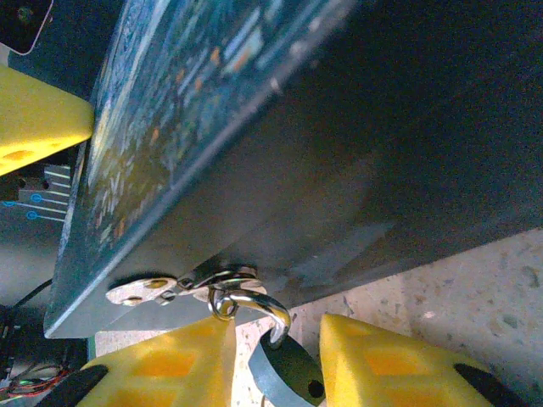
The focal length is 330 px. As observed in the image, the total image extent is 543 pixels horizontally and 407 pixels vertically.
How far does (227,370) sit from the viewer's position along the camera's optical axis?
0.269 feet

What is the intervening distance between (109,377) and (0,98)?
0.362 feet

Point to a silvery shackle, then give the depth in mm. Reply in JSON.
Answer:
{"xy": [255, 303], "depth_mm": 84}

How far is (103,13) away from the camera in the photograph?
0.556 m

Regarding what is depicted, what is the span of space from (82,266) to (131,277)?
0.024 meters

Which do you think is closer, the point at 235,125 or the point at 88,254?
the point at 235,125

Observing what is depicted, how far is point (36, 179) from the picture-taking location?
0.215 metres

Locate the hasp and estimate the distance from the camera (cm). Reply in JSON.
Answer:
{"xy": [146, 289], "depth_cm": 7.1}

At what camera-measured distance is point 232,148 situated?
35mm

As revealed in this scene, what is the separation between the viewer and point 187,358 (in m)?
0.072

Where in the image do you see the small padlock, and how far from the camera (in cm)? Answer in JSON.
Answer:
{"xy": [284, 373], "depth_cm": 9.6}

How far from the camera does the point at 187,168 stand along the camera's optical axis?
0.130 ft

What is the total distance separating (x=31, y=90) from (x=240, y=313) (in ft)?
0.379

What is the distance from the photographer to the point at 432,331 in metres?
0.084

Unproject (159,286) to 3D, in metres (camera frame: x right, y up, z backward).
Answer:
(-0.024, -0.017, -0.070)

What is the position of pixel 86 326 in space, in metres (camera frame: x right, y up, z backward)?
(-0.058, -0.037, -0.103)

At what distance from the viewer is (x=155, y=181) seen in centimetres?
4.8

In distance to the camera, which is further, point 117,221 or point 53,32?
point 53,32

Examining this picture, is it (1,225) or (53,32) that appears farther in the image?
(1,225)

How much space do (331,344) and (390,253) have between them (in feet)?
0.084
